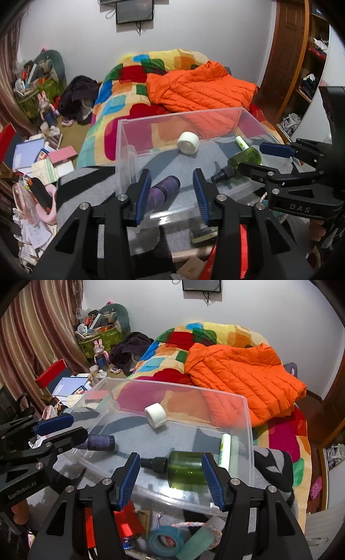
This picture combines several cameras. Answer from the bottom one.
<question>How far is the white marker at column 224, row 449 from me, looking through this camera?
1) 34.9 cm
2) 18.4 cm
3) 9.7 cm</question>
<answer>2)</answer>
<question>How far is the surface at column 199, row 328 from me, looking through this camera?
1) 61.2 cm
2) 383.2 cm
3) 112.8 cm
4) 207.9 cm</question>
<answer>1)</answer>
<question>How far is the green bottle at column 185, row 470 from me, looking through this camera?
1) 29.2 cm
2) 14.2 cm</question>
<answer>2)</answer>
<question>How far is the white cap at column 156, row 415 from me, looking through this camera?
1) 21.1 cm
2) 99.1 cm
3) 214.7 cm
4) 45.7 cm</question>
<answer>1)</answer>
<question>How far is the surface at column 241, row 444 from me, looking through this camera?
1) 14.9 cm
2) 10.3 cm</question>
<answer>1)</answer>
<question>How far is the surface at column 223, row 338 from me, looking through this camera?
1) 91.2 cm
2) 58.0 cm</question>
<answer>2)</answer>
